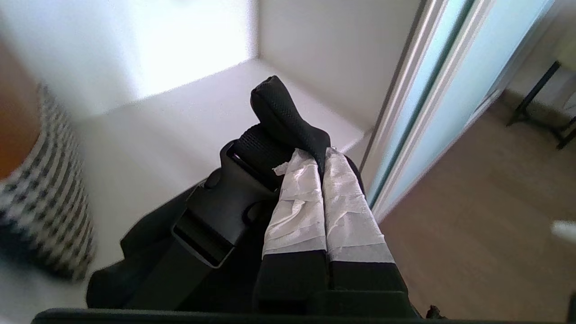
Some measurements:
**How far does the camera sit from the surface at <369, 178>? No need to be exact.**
The camera is 32 inches from the surface at <369, 178>.

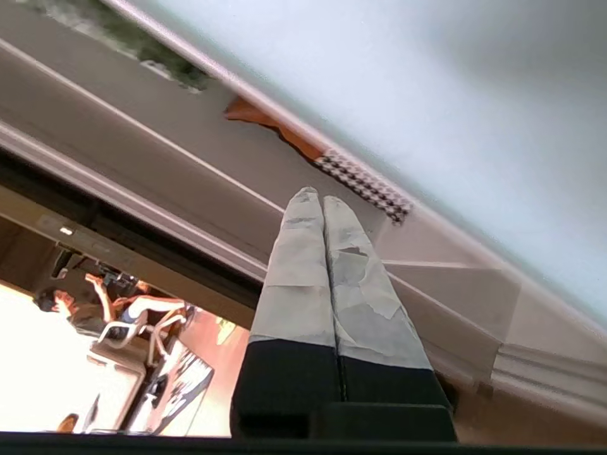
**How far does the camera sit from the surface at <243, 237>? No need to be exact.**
The camera is 29 inches from the surface at <243, 237>.

